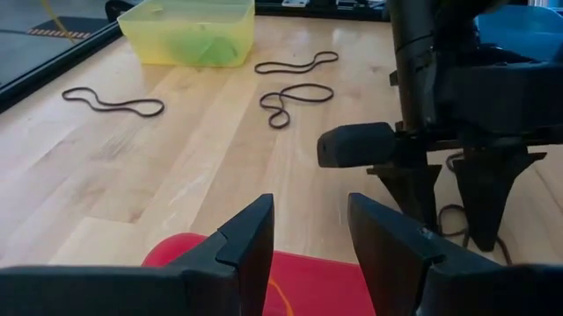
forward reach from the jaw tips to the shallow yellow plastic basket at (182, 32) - 34.3 cm
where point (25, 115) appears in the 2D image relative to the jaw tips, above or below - above
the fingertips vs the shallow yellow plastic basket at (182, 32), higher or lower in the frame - lower
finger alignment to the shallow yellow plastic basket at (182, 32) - left 15.5 cm, up 9.0 cm
